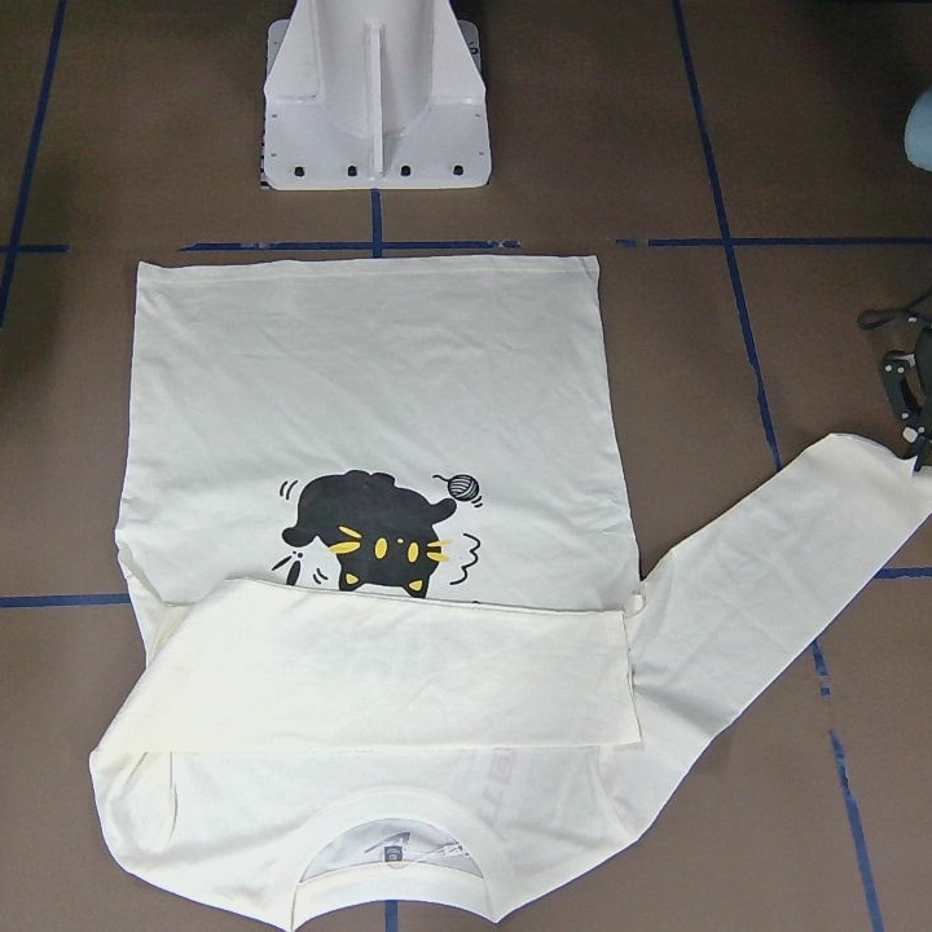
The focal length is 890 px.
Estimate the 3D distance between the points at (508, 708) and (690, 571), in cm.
22.1
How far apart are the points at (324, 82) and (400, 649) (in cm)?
65.0
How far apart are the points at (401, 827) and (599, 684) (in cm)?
21.0
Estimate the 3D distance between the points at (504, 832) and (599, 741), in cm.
11.3
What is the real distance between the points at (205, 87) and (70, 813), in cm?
82.2
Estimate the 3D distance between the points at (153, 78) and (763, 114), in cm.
75.3
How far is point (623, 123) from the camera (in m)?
1.094
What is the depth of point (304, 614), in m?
0.816
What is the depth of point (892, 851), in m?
0.756
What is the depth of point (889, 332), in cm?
97.7
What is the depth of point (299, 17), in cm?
95.6
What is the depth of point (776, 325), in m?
0.978
